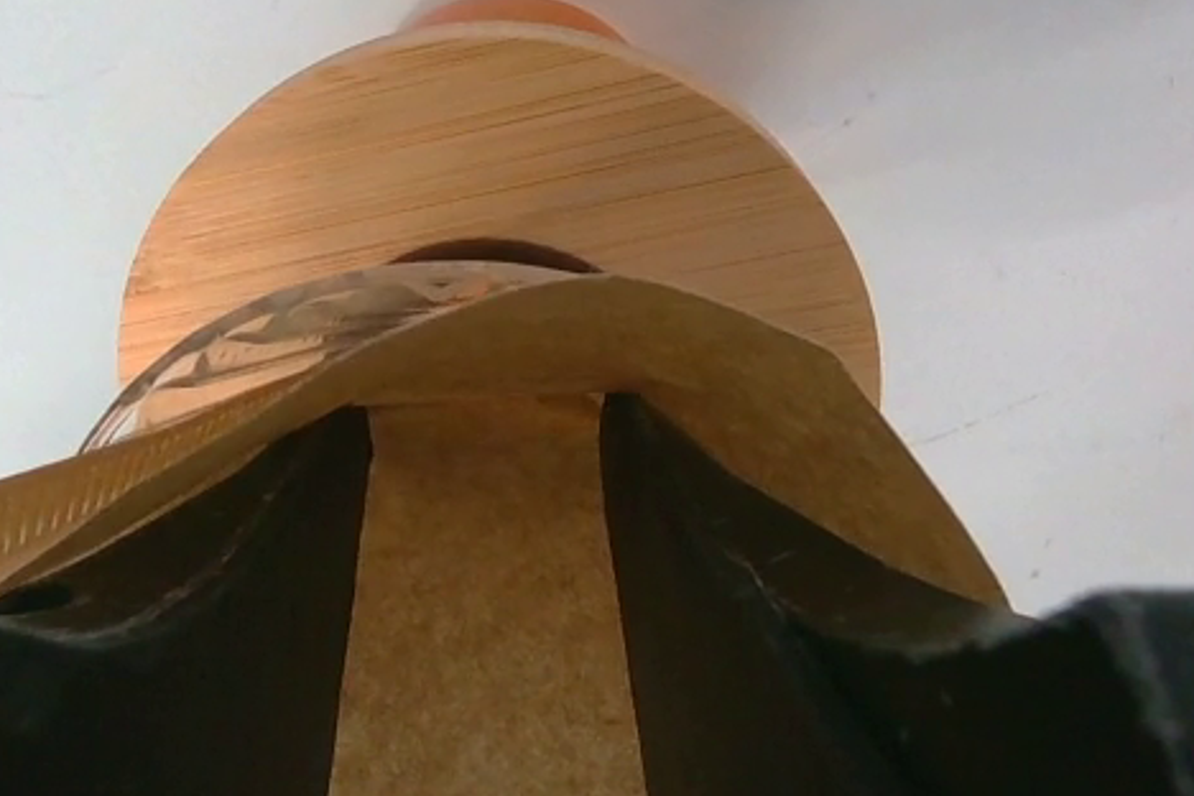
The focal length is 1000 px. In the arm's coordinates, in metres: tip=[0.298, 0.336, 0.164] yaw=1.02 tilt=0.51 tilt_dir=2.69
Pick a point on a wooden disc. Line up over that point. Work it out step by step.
Wooden disc: pixel (452, 131)
Spot straight below the gripper: (481, 402)
Gap right in the picture ~ -0.004 m
Gap up in the picture ~ 0.041 m
Picture right, in the arm's axes = (cos(yaw), sin(yaw)) = (cos(1.02), sin(1.02)) = (0.523, 0.852)
Picture up, in the arm's axes = (-sin(yaw), cos(yaw)) = (-0.852, 0.523)
Move = gap right * picture right + gap up * picture up = -0.004 * (0.523, 0.852) + 0.041 * (-0.852, 0.523) = (-0.037, 0.018) m
Target = tip + move = (0.298, 0.336) + (-0.037, 0.018) = (0.261, 0.354) m
Distance to move = sqrt((-0.037)**2 + 0.018**2) = 0.041 m
Lined up before moving (within 0.02 m)? 0.041 >= 0.02, so no
